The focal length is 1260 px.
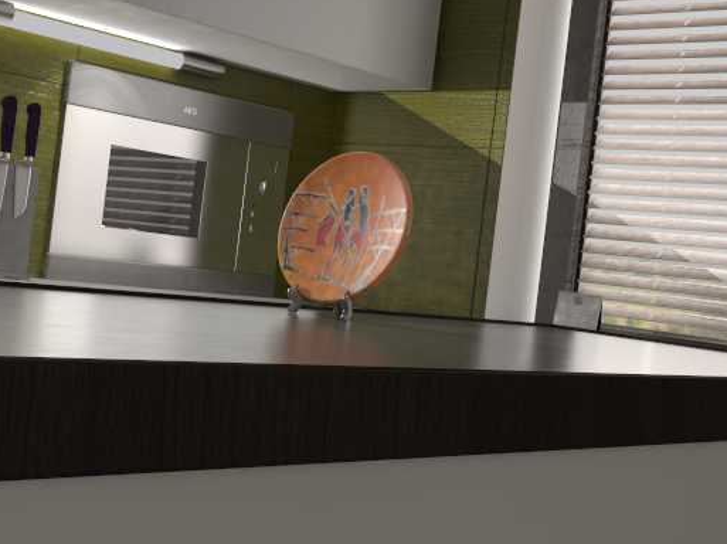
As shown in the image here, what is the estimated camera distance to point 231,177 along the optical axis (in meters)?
3.02

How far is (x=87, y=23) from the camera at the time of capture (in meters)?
2.65

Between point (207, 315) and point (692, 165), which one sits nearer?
point (207, 315)

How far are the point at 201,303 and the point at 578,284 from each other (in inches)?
67.6

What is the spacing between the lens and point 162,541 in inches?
24.8

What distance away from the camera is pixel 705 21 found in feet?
9.16

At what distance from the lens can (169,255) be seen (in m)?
2.90

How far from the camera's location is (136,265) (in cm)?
283

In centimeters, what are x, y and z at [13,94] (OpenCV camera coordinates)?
(-72, -36, 258)

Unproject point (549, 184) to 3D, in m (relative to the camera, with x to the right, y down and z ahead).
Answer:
(0.45, -0.21, 3.04)

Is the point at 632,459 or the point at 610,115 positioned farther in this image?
the point at 610,115

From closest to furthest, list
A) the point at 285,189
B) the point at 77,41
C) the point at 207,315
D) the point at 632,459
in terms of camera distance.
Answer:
the point at 632,459 → the point at 207,315 → the point at 77,41 → the point at 285,189

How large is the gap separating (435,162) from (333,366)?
7.68 ft

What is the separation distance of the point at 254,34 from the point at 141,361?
2064 millimetres

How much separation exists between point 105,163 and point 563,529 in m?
2.02

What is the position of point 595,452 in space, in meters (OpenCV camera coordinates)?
(0.17, 0.13, 0.92)

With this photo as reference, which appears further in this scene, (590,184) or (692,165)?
(590,184)

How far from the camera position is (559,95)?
304 centimetres

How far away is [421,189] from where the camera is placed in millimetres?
3051

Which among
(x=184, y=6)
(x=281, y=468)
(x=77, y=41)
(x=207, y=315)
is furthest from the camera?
(x=77, y=41)

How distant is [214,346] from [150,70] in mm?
2109

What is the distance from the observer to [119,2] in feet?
7.77

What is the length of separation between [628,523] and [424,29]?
2.17m
